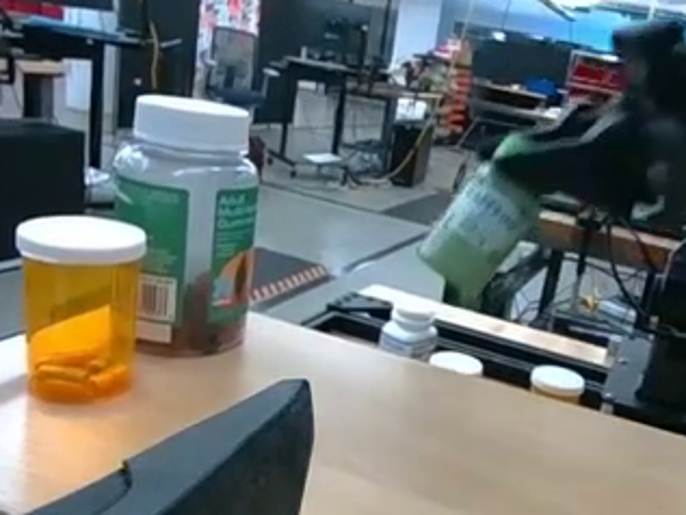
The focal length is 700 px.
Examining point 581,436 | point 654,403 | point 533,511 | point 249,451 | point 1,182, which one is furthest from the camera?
point 1,182

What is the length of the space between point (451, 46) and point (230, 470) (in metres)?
4.754

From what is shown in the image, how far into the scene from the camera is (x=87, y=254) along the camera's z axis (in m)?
0.285

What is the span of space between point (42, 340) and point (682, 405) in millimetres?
544

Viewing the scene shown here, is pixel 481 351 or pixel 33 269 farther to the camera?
pixel 481 351

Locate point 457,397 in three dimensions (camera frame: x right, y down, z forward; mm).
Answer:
(56, 68, 336)

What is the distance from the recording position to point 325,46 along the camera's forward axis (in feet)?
15.368

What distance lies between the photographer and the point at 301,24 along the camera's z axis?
468.4 cm

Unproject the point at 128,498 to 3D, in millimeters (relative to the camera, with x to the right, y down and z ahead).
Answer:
(-20, 23, 71)

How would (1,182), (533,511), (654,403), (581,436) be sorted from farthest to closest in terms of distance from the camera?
(1,182) → (654,403) → (581,436) → (533,511)

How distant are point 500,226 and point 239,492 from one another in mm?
374

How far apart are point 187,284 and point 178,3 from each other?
3985mm

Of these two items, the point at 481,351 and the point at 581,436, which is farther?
the point at 481,351

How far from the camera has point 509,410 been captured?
328 mm

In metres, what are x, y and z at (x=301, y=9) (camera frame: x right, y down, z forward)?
(-0.233, -1.573, 4.672)

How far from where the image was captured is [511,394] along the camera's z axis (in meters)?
0.343

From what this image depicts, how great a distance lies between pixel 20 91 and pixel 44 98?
104 mm

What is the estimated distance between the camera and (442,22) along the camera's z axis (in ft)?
14.973

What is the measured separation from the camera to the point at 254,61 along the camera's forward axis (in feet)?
15.271

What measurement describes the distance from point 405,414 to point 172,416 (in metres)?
0.098

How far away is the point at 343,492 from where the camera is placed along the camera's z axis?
0.257 m

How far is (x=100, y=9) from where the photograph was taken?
4024mm

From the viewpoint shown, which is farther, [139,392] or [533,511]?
[139,392]
